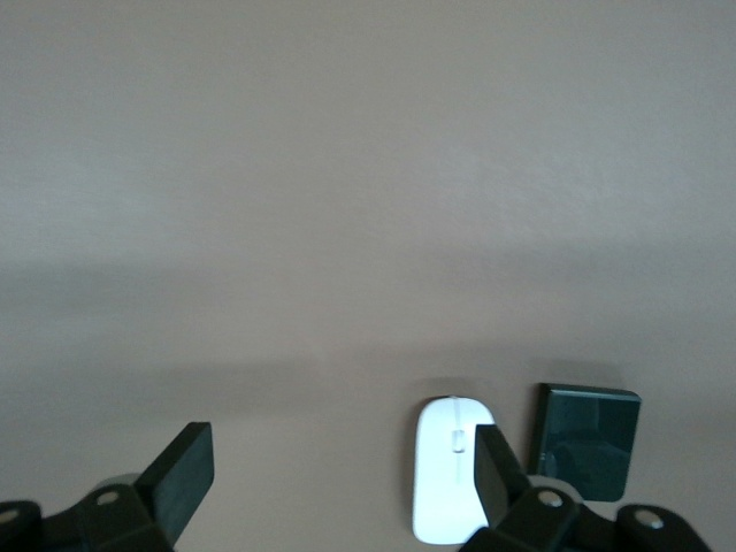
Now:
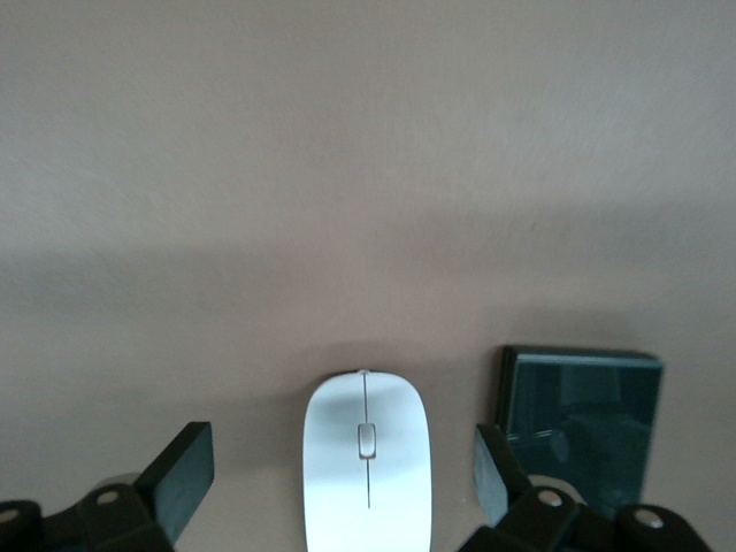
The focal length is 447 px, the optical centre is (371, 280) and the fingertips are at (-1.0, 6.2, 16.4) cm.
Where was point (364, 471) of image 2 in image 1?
[455, 461]
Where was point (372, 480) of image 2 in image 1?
[460, 466]
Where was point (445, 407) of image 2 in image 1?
[502, 424]
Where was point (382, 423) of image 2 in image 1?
[468, 430]
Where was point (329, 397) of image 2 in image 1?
[434, 413]
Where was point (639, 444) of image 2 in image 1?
[619, 467]
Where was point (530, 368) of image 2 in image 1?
[559, 399]
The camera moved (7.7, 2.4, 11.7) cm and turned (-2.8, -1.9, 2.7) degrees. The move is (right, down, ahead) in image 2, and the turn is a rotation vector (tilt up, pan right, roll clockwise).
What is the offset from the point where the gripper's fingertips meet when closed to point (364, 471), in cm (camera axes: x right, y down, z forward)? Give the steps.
Same point in image 1: (455, 461)
Lens distortion: small
Corrected for the turn = (455, 461) rotated by (2.8, 1.9, -2.7) degrees = (477, 433)
Shift in x = 477 - 364 = 113 px
Pixels from centre = 477 - 371 = 106 px
Depth = (focal length * move right - pixels from centre * move ahead) / shift = (447 * 7.7 - 106 * 11.7) / 113 = (3441.9 - 1240.2) / 113 = 2201.7 / 113 = 19.5 cm
Right of the camera = (x - centre x) * depth / focal length = (364 - 371) * 19.5 / 447 = -0.3 cm
Down from the camera = (y - centre y) * depth / focal length = (471 - 280) * 19.5 / 447 = 8.3 cm
Offset = (right, down, depth) - fingertips = (-0.3, 8.3, 19.5) - (-1.0, 6.2, 16.4) = (0.7, 2.1, 3.1) cm
Would the fingertips close on that exact spot? no
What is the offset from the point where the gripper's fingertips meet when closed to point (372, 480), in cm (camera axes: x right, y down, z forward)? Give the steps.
Same point in image 1: (460, 466)
Lens distortion: small
Corrected for the turn = (460, 466) rotated by (2.8, 1.9, -2.7) degrees = (482, 437)
Shift in x = 482 - 372 = 110 px
Pixels from centre = 482 - 371 = 111 px
Depth = (focal length * move right - pixels from centre * move ahead) / shift = (447 * 7.7 - 111 * 11.7) / 110 = (3441.9 - 1298.7) / 110 = 2143.2 / 110 = 19.5 cm
Right of the camera = (x - centre x) * depth / focal length = (372 - 371) * 19.5 / 447 = 0.0 cm
Down from the camera = (y - centre y) * depth / focal length = (480 - 280) * 19.5 / 447 = 8.7 cm
Offset = (right, down, depth) - fingertips = (0.0, 8.7, 19.5) - (-1.0, 6.2, 16.4) = (1.0, 2.5, 3.1) cm
Would the fingertips close on that exact spot? no
